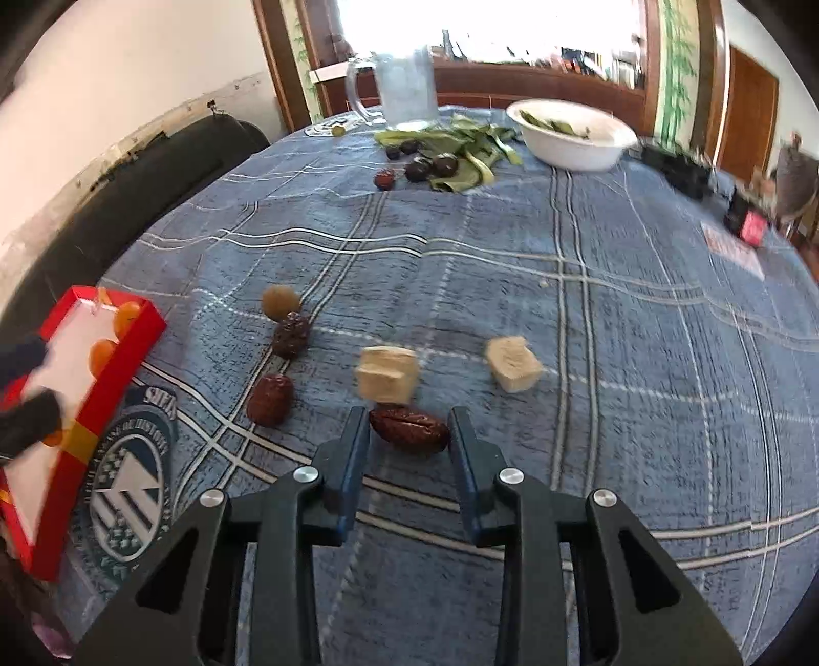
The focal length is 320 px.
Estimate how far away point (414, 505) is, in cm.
11.0
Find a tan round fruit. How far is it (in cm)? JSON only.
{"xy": [280, 301], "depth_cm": 17.0}
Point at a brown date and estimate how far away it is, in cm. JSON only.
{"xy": [410, 429], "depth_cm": 11.1}
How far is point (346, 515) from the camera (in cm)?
7.0
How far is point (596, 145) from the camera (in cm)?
21.8
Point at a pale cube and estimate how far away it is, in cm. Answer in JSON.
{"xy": [387, 380], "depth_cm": 12.2}
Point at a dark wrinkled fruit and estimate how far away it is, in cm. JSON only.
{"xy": [291, 334], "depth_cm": 16.0}
